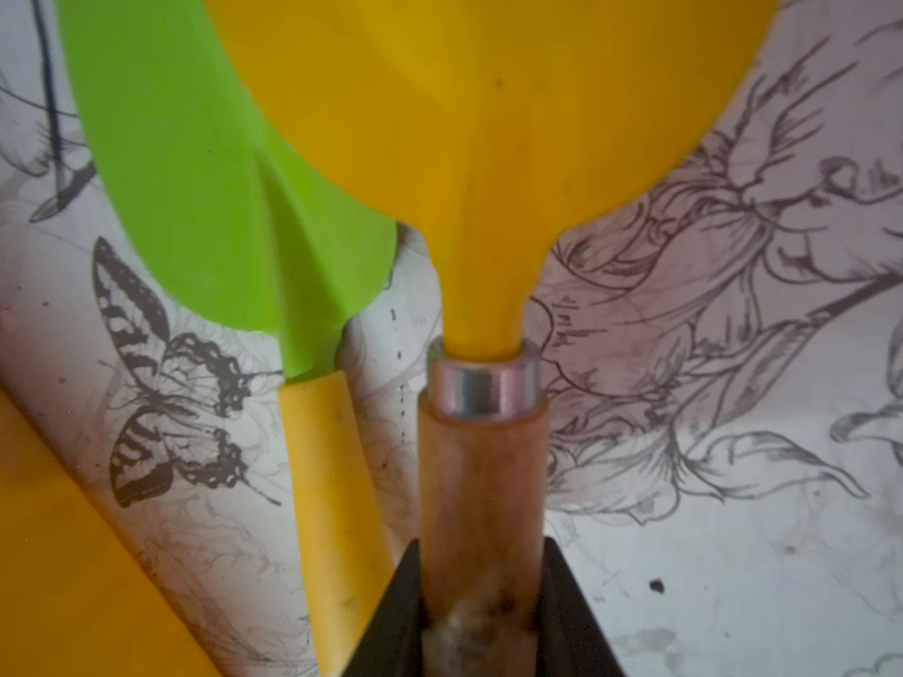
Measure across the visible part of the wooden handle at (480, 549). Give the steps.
Physical span ≈ 1.9 cm
Edges: (420, 549), (542, 549)
Span in the image = 542 - 420 = 122 px
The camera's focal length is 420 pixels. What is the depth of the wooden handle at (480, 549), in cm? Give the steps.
Distance from the camera = focal length × physical span / span in the image = 420 × 1.9 / 122 = 6.5 cm
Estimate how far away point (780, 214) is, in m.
0.087
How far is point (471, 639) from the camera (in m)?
0.067
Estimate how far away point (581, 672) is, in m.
0.060
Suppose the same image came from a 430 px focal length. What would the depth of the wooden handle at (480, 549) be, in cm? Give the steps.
Distance from the camera = focal length × physical span / span in the image = 430 × 1.9 / 122 = 6.7 cm
